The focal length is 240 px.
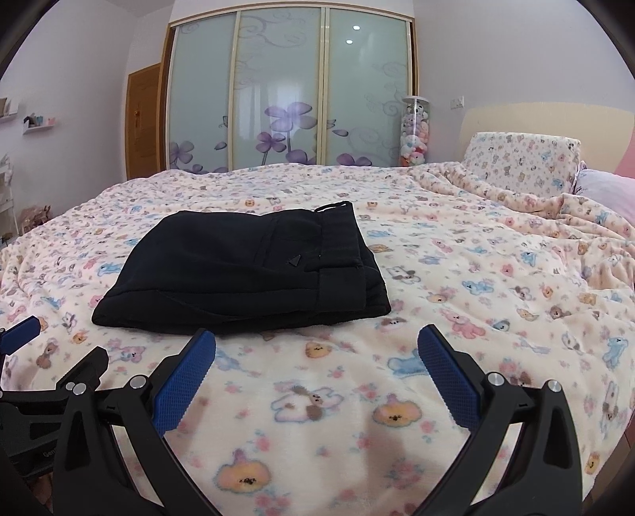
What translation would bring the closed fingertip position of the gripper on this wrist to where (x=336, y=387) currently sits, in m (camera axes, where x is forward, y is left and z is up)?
(0.018, -0.012, -0.049)

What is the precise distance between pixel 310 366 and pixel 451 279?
210 millimetres

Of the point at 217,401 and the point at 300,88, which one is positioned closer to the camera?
the point at 217,401

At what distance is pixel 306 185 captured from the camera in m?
0.885

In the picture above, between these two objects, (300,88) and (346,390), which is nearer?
(346,390)

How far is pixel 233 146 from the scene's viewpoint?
2030mm

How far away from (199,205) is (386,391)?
0.598 meters

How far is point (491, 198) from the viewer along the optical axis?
68.6 centimetres

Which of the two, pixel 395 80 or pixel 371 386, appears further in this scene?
pixel 395 80

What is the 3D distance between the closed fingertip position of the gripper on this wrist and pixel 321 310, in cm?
6.8

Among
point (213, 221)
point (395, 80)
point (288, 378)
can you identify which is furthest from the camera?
point (395, 80)

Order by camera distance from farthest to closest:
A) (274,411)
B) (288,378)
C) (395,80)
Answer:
1. (395,80)
2. (288,378)
3. (274,411)

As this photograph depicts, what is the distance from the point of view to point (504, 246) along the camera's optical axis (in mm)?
362

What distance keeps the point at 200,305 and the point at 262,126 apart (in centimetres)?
220.4

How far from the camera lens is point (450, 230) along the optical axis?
45.3 centimetres

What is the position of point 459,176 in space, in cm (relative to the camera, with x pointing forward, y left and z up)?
(87.9, -60.7, 34.8)

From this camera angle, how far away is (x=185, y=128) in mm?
1916

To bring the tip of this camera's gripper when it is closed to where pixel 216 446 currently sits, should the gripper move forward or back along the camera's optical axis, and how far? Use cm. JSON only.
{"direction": "back", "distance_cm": 3.4}

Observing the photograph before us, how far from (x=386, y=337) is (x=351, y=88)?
2.320 meters

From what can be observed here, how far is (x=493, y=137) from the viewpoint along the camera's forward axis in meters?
0.805

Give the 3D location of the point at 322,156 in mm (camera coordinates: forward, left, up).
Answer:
(2115, -49, 935)

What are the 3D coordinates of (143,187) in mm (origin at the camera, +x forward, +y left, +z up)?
(820, 738, 301)

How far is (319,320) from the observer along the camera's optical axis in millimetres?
216

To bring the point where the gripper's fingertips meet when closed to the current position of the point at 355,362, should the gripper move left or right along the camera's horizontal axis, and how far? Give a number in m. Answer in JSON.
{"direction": "right", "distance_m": 0.027}

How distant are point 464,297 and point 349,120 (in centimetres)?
216.9

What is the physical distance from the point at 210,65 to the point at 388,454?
8.918 feet

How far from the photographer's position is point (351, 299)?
204mm
